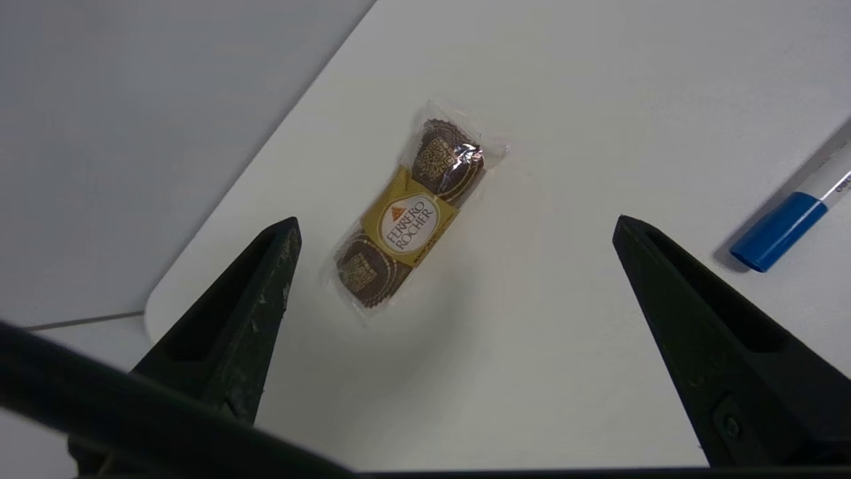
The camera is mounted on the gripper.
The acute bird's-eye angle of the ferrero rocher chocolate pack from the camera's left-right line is 52 degrees.
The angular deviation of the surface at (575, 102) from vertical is 90 degrees.
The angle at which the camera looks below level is 72 degrees.
